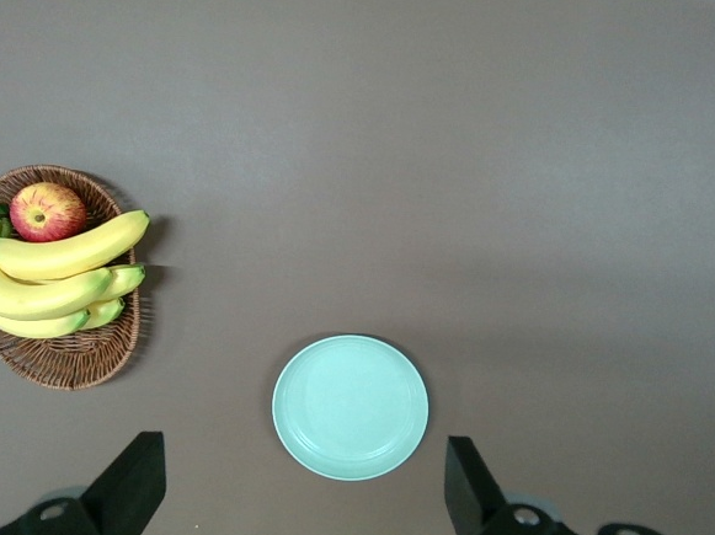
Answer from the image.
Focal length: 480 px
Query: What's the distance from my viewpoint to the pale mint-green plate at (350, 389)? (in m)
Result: 0.625 m
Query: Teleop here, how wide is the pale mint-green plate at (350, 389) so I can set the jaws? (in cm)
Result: 20.1 cm
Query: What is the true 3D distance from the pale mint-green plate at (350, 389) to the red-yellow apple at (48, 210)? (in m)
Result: 0.418 m
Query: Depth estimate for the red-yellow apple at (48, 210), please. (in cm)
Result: 53.6 cm
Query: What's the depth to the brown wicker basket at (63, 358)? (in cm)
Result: 62.1 cm
